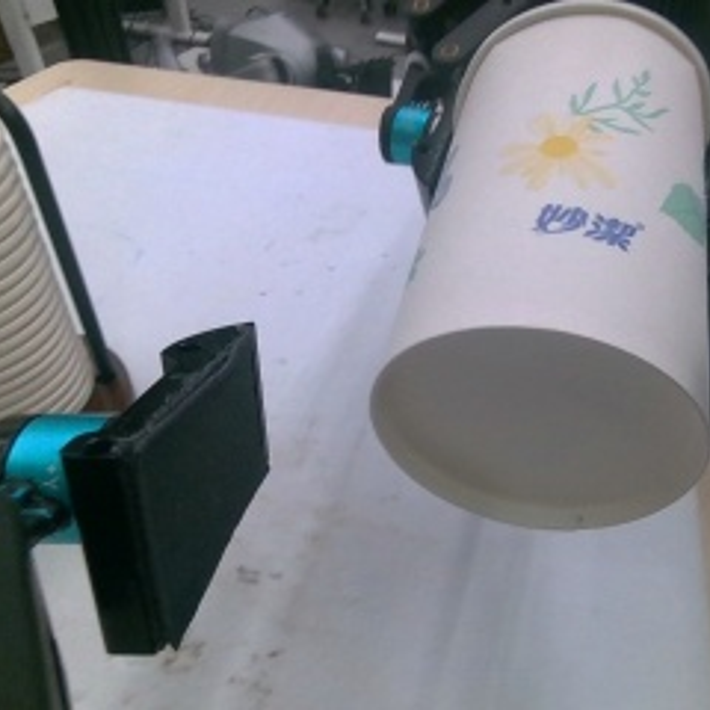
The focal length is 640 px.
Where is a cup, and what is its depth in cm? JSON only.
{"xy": [542, 389], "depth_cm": 10.5}
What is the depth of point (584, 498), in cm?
12.3
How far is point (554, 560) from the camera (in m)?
0.240
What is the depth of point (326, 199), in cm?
42.8
